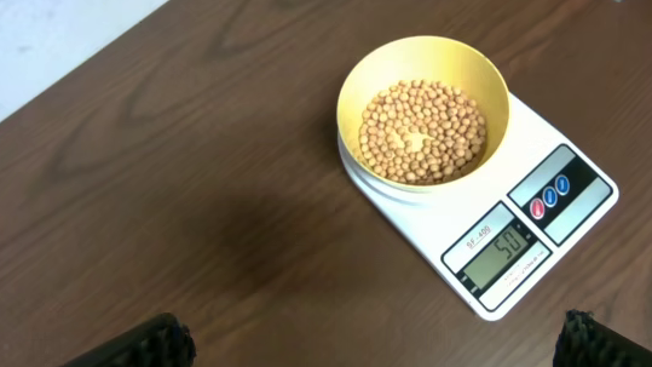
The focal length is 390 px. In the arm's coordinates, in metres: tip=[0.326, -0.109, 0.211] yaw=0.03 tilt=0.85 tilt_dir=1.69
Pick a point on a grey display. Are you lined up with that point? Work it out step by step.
Grey display: at (507, 250)
Going straight down, the gripper lands at: (403, 354)
Error right in the picture ≈ 0.080 m
Error up in the picture ≈ 0.074 m
Picture right, in the arm's axes = (cos(yaw), sin(yaw)) = (cos(0.03), sin(0.03)) = (1.000, 0.030)
Picture up, in the arm's axes = (-sin(yaw), cos(yaw)) = (-0.030, 1.000)
Move = error right * picture right + error up * picture up = 0.080 * (1.000, 0.030) + 0.074 * (-0.030, 1.000) = (0.078, 0.076) m
Target = tip + move = (0.326, -0.109) + (0.078, 0.076) = (0.404, -0.033) m
Length of the move = sqrt(0.078^2 + 0.076^2) = 0.109 m
Lined up (within 0.02 m)? 0.109 >= 0.02, so no
